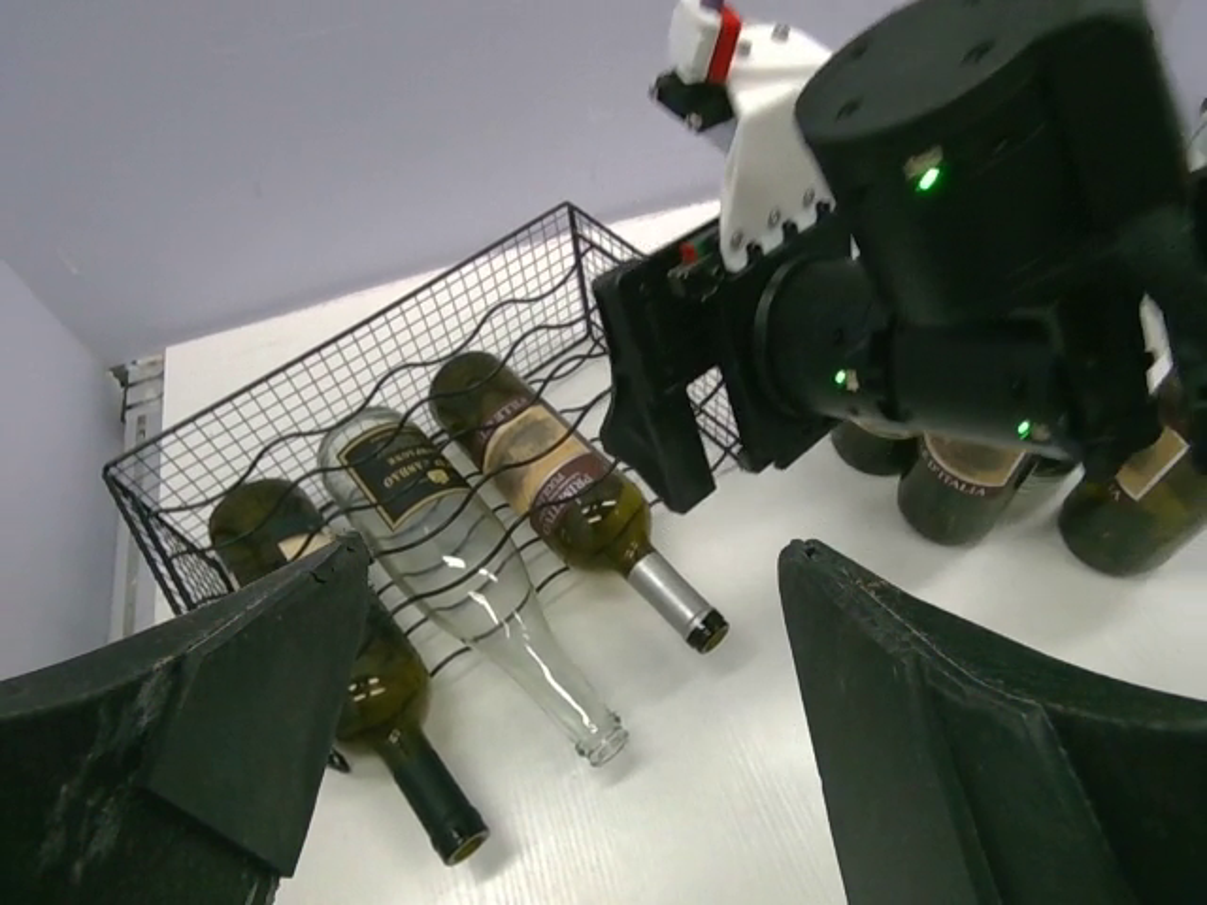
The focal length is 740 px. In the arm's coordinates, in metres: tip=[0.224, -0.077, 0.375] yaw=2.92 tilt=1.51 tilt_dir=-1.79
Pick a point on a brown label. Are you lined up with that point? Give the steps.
Brown label: pixel (391, 462)
Where the gripper would land, going straight down: (634, 853)
Error right in the picture ≈ -0.158 m
Error up in the picture ≈ 0.229 m
Picture right, in the arm's axes = (cos(yaw), sin(yaw)) = (cos(2.92), sin(2.92)) = (-0.976, 0.220)
Picture up, in the arm's axes = (-sin(yaw), cos(yaw)) = (-0.220, -0.976)
Move = error right × picture right + error up × picture up = -0.158 × (-0.976, 0.220) + 0.229 × (-0.220, -0.976) = (0.104, -0.258) m
New position = tip + move = (0.224, -0.077) + (0.104, -0.258) = (0.328, -0.335) m
Length of the move = √(0.104² + (-0.258)²) = 0.278 m
Lined up (within 0.02 m)? 0.278 ≥ 0.02, so no
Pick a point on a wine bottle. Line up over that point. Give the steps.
Wine bottle: pixel (962, 485)
Where the gripper would land, going straight down: (634, 853)
Error right in the picture ≈ 0.221 m
Error up in the picture ≈ 0.196 m
Picture right, in the arm's axes = (cos(yaw), sin(yaw)) = (cos(2.92), sin(2.92)) = (-0.976, 0.220)
Picture up, in the arm's axes = (-sin(yaw), cos(yaw)) = (-0.220, -0.976)
Move = error right × picture right + error up × picture up = 0.221 × (-0.976, 0.220) + 0.196 × (-0.220, -0.976) = (-0.259, -0.143) m
New position = tip + move = (0.224, -0.077) + (-0.259, -0.143) = (-0.035, -0.220) m
Length of the move = √((-0.259)² + (-0.143)²) = 0.296 m
Lined up before moving (within 0.02 m)? 0.296 ≥ 0.02, so no
